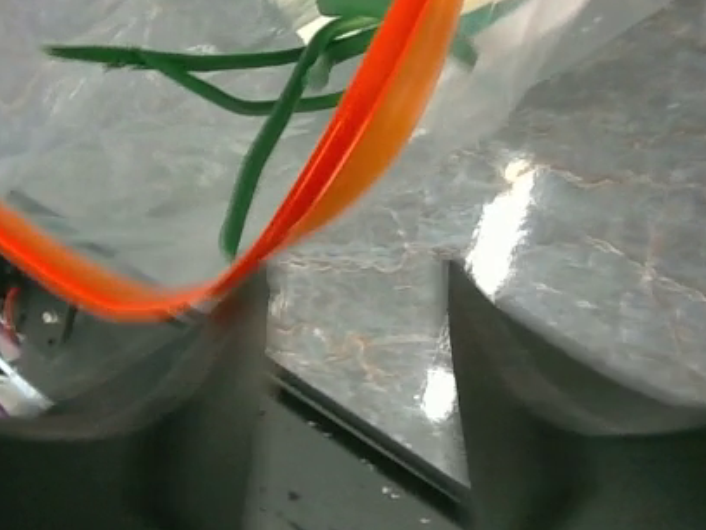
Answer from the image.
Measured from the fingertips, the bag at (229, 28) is 32.3 cm away.
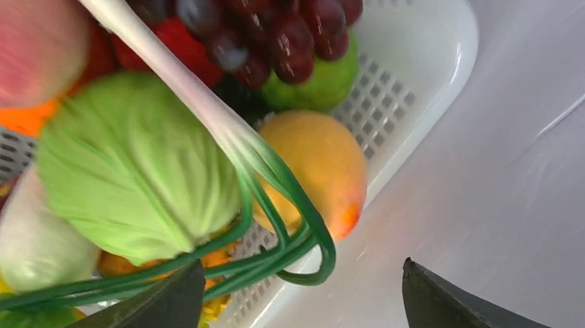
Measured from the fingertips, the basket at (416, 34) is 15.4 cm away.
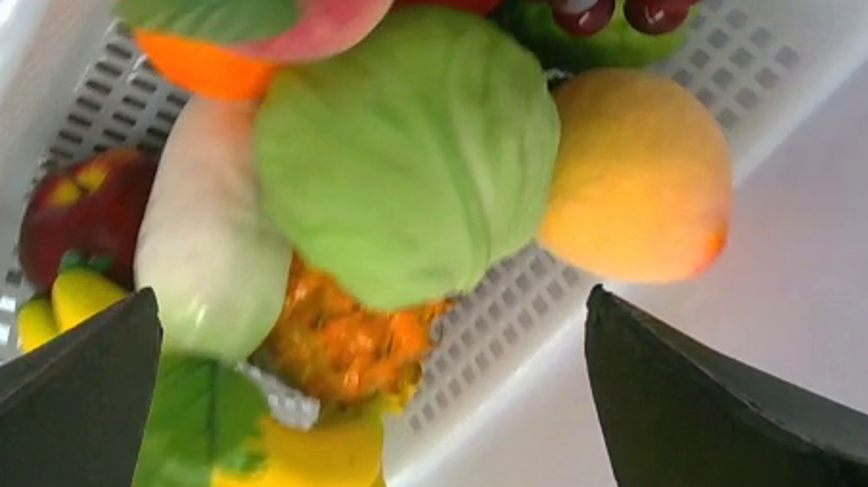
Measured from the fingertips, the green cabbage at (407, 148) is 7.3 cm away.
